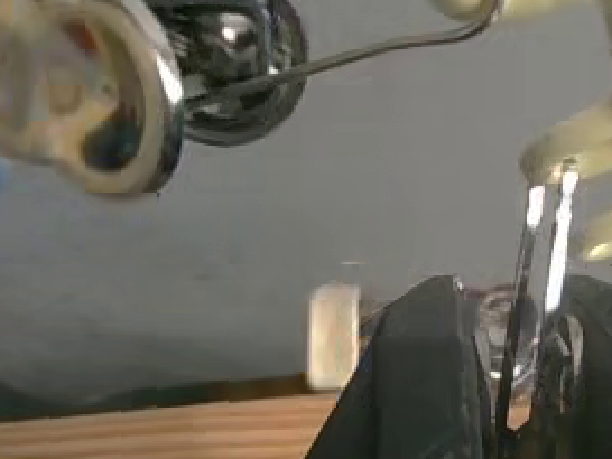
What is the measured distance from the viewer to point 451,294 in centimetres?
8.7

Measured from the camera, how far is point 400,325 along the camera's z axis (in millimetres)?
82

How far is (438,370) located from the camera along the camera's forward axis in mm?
75

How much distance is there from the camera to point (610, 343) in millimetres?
75

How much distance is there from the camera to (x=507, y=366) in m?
0.09

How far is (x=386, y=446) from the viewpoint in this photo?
67 millimetres

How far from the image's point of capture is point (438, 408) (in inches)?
2.77
